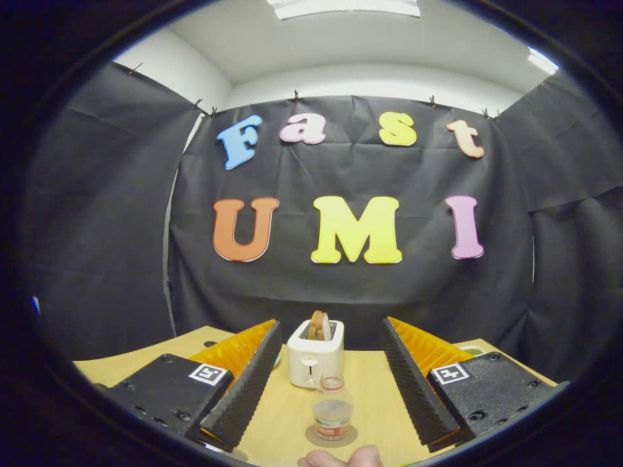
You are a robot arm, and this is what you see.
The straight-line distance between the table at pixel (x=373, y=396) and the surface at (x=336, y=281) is 47 cm.
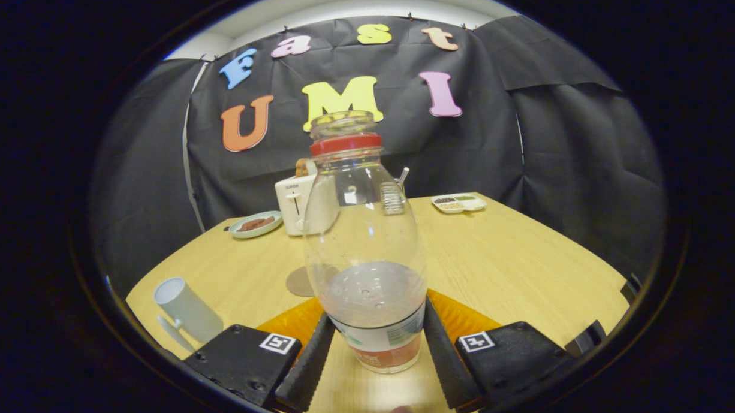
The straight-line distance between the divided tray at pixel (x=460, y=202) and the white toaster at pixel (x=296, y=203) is 45 cm.
